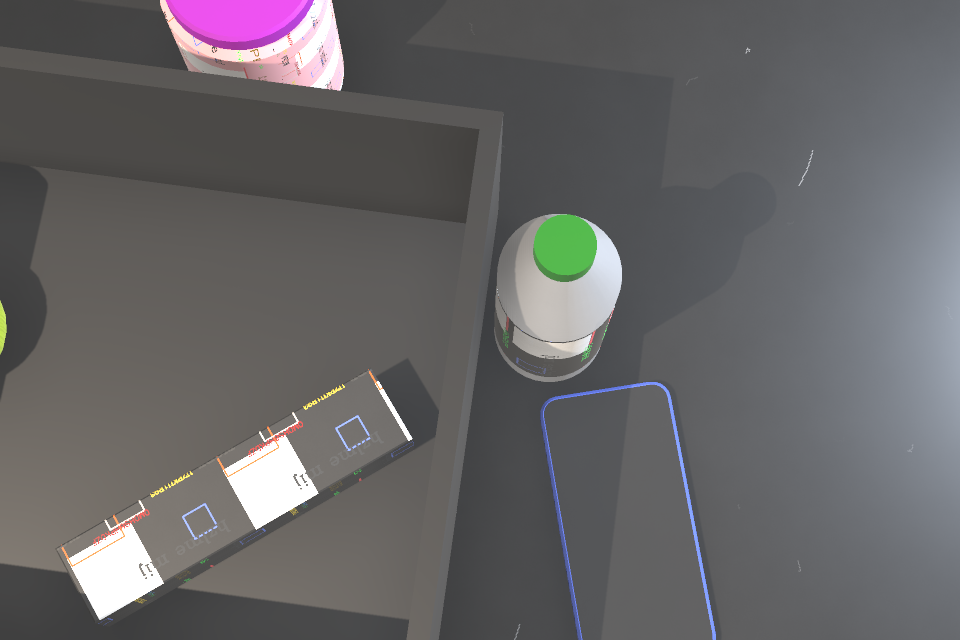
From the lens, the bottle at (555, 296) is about 0.832 meters away.
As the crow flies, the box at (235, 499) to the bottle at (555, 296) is 0.217 meters.
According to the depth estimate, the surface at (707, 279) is 0.990 meters from the camera.
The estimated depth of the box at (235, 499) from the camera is 0.917 meters.
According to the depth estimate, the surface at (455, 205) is 0.961 meters from the camera.
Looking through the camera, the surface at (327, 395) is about 0.930 meters away.
